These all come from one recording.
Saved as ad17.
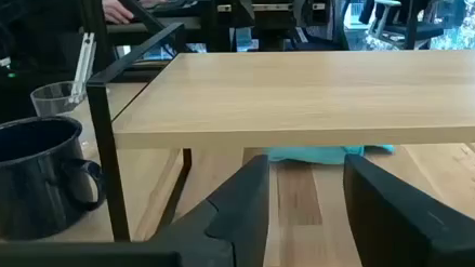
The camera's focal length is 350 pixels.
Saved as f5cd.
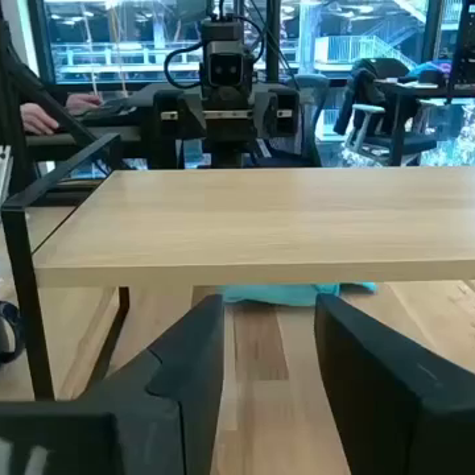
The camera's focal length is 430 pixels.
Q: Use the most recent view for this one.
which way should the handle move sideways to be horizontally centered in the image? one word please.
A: right
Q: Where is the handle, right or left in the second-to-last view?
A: left
